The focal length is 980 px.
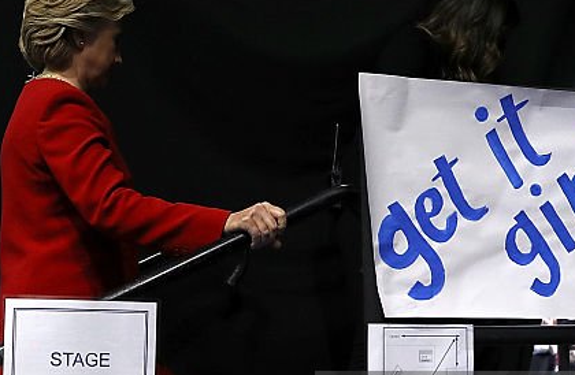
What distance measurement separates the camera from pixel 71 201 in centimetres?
195

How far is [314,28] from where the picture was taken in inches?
120

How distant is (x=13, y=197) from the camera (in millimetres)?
2013

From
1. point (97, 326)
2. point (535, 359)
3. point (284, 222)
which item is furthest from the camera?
point (535, 359)

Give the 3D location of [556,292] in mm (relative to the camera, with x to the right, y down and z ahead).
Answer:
(495, 196, 1878)

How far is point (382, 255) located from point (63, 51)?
0.84m

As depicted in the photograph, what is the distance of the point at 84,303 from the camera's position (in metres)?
1.70

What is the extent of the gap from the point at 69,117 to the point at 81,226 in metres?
0.23

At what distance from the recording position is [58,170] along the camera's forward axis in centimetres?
193

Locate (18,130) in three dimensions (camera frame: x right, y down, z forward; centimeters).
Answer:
(-56, -12, 200)

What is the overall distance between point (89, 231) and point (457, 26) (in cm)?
110

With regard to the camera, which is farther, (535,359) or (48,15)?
(535,359)

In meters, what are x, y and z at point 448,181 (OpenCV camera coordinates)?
(0.29, -0.01, 1.84)

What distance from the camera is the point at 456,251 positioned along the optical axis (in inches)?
71.3

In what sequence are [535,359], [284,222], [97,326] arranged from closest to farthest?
[97,326] → [284,222] → [535,359]

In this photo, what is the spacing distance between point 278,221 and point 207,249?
16 centimetres

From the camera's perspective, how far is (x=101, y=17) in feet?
6.91

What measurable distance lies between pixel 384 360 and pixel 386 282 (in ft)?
0.55

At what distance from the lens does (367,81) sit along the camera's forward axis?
1811mm

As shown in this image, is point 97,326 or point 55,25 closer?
point 97,326

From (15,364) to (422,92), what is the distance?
34.5 inches

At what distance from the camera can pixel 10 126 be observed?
2.02 meters

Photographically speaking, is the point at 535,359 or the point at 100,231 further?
the point at 535,359
